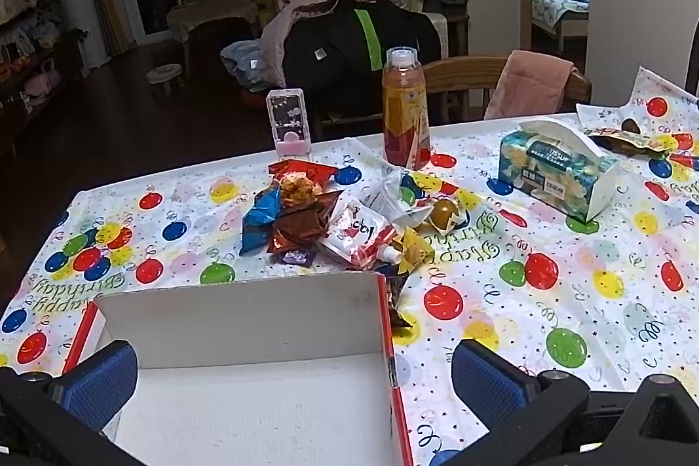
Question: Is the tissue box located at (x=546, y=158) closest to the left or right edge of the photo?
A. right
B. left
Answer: A

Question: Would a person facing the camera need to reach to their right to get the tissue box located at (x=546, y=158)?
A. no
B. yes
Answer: A

